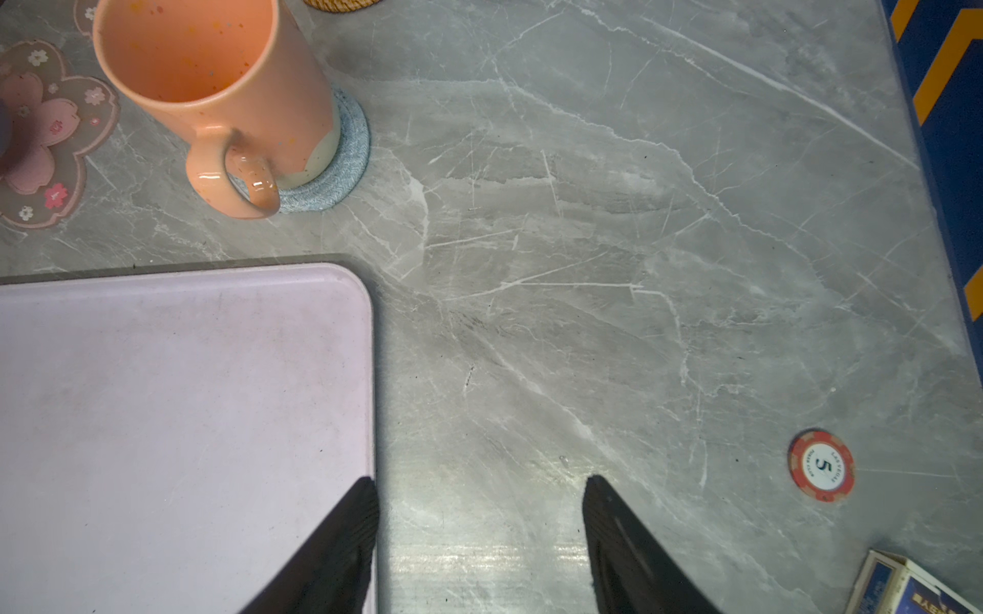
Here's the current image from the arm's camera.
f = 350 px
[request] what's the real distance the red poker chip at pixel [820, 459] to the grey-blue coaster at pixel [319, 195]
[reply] Around 0.376 metres, point to point.
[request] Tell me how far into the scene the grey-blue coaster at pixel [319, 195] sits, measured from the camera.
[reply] It's roughly 0.252 metres from the lens.
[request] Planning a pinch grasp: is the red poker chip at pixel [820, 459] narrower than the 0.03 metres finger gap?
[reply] no
